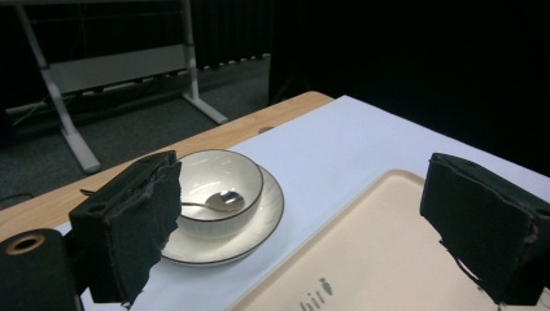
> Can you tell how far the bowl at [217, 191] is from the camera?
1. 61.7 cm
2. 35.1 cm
2
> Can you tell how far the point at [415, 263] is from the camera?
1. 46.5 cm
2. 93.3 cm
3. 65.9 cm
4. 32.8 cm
4
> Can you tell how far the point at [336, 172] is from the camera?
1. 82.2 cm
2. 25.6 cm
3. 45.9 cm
3
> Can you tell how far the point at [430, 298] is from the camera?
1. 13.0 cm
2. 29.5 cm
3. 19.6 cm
2
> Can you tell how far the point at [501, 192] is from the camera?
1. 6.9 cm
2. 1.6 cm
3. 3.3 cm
1
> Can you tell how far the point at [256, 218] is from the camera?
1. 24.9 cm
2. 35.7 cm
2
